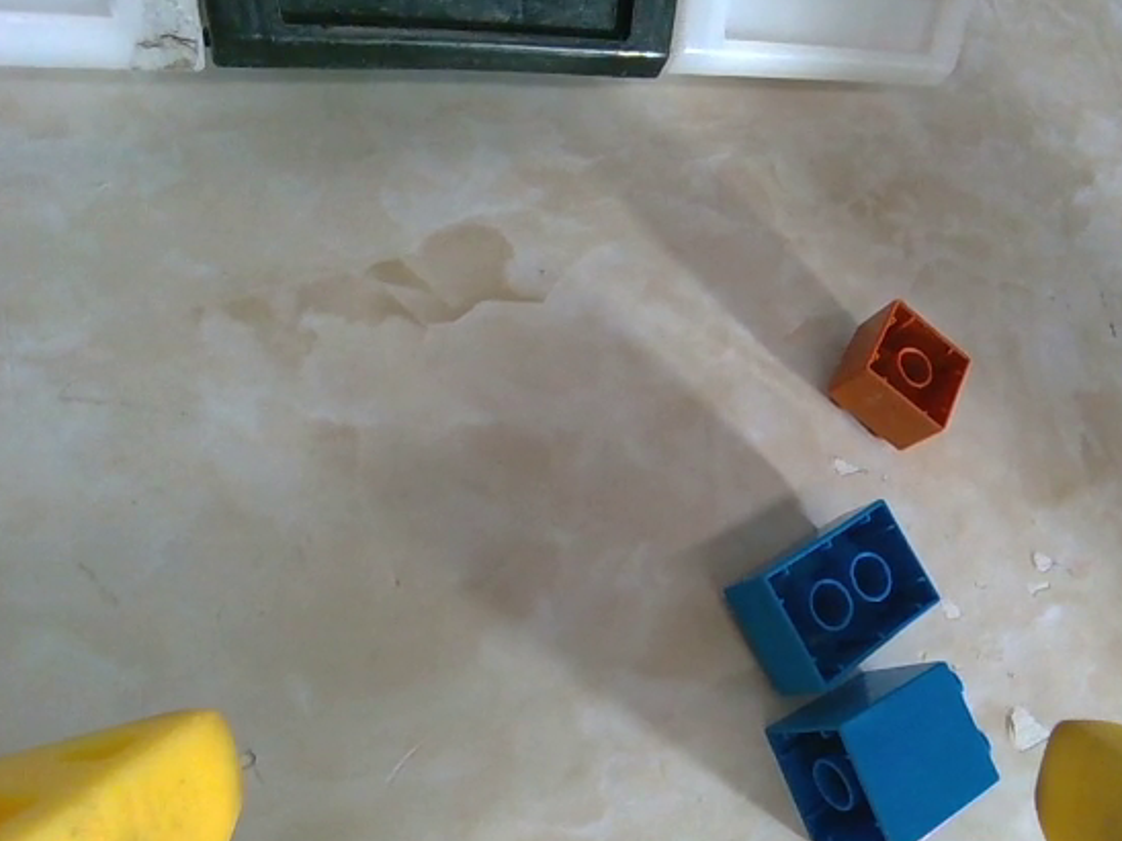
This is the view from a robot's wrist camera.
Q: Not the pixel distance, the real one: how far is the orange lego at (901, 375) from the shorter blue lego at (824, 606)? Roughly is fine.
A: 8 cm
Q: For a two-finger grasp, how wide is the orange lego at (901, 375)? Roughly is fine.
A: 4 cm
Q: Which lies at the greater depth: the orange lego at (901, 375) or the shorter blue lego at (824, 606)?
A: the orange lego
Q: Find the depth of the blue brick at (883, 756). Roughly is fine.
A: 18 cm
